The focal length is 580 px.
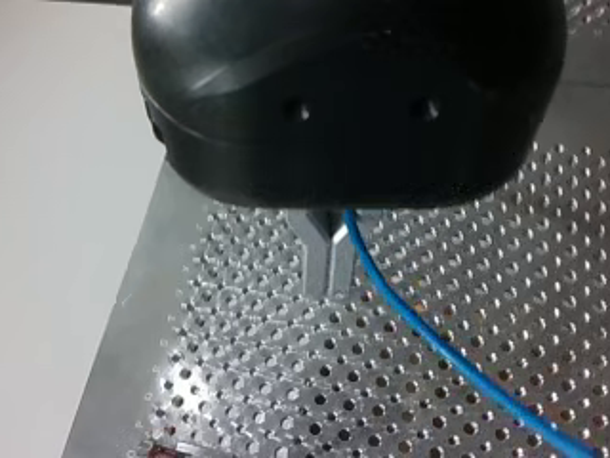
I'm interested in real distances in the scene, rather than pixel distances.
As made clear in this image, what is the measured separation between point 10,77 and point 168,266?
0.995ft

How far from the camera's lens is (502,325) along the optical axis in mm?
413

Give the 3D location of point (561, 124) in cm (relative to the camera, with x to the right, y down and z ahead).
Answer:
(20.8, -8.4, 48.3)

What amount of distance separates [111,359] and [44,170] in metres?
0.21

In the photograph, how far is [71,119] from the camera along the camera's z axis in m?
0.56

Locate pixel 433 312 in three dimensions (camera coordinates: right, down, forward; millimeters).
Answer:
(93, 60, 421)

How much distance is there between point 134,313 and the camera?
0.44 m

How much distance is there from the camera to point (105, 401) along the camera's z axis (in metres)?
0.41

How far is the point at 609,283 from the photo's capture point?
0.42 metres

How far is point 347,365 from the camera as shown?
1.342ft

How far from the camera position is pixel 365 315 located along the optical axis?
424mm

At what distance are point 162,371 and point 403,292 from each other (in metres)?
0.19

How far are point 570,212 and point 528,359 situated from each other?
12.1cm

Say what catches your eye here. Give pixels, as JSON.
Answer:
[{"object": "smooth blue cable", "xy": [435, 348]}]

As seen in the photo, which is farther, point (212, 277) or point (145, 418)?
point (212, 277)

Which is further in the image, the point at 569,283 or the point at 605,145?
the point at 605,145

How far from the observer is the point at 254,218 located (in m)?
0.47

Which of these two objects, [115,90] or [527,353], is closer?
[527,353]
